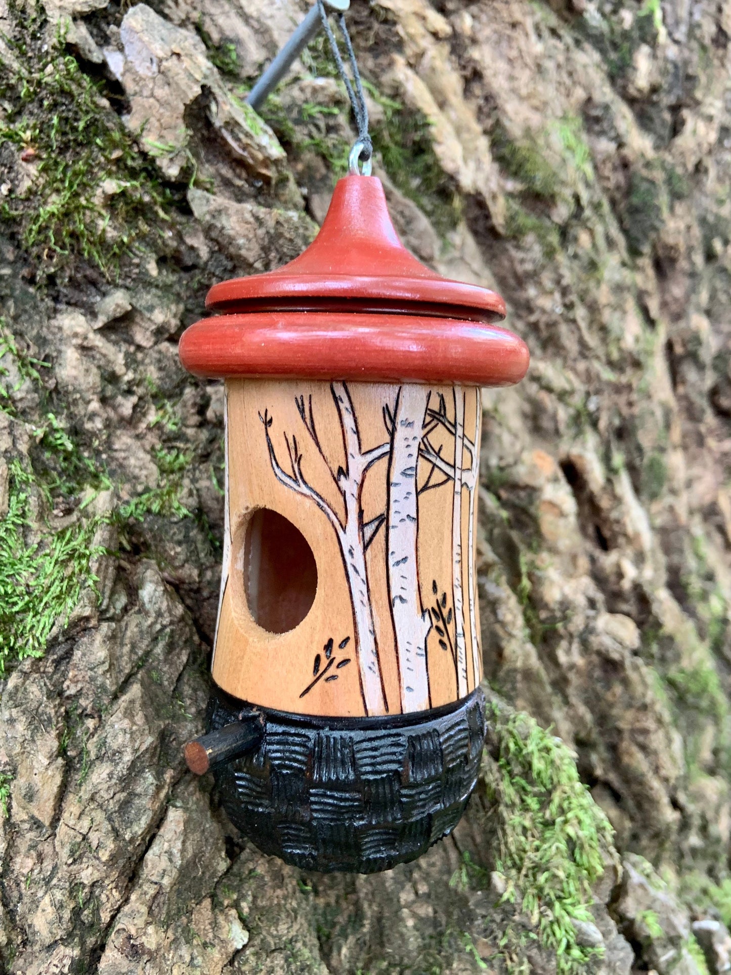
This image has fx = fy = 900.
Prompt: What is the depth value of the lower roof brim, in inches? Just the number.
Response: 7.7

Prompt: Give me the range from the camera to the spot at column 360, row 343. (in inches) Just the number.
Response: 7.7

Prompt: So how far is the light wood body at pixel column 356, row 545 from the wooden perch dowel at pixel column 223, row 744, in inches? Just the number.
Response: 2.1

Prompt: I'd like the distance from the camera to the red painted roof. (in inches) Just the number.
Response: 8.0

Prompt: How far from the camera would you say the wooden perch dowel is, in inches? Just the number.
Response: 8.1

Prompt: Distance of the wooden birdhouse from the lens, in inches? Just the number.
Response: 8.3

